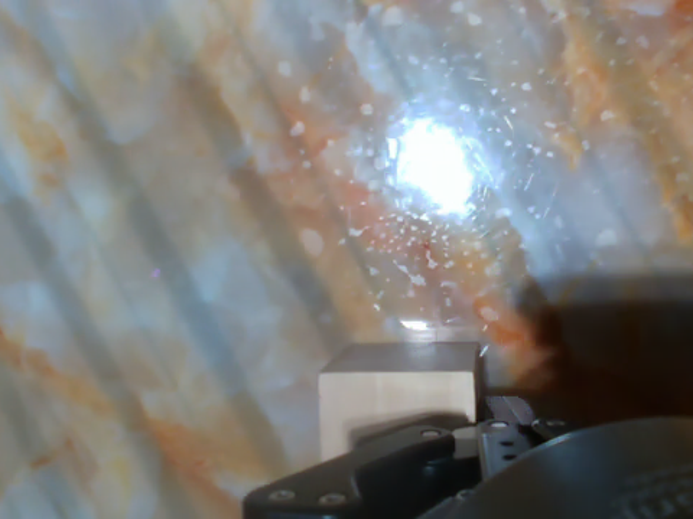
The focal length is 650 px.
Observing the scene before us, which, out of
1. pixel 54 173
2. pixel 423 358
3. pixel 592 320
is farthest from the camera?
pixel 54 173

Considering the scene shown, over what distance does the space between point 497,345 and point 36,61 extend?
0.212 m

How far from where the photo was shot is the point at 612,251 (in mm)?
228

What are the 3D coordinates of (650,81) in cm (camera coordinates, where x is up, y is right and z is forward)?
(6.2, 10.6, 22.2)

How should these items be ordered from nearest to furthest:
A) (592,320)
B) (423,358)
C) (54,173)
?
(423,358) → (592,320) → (54,173)

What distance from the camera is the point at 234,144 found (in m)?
0.255

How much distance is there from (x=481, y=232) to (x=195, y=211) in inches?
4.37

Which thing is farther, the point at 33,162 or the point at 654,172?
the point at 33,162

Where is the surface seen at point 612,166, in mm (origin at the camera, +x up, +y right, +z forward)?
(33, 94, 226)

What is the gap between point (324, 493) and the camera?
0.391 feet

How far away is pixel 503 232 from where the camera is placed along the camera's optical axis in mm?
235

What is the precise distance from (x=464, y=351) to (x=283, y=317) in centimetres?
7.4

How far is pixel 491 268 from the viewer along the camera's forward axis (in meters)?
0.237

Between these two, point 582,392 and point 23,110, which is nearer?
point 582,392

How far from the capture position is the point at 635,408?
0.228m

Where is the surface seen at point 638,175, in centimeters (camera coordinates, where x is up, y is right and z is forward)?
(3.0, 10.3, 22.4)

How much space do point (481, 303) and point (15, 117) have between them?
0.655 feet

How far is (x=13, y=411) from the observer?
11.07 inches

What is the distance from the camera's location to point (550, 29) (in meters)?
0.229

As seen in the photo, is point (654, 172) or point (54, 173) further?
point (54, 173)

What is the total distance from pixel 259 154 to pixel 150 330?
0.271 feet

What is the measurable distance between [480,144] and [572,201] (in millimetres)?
39

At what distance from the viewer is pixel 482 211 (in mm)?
237
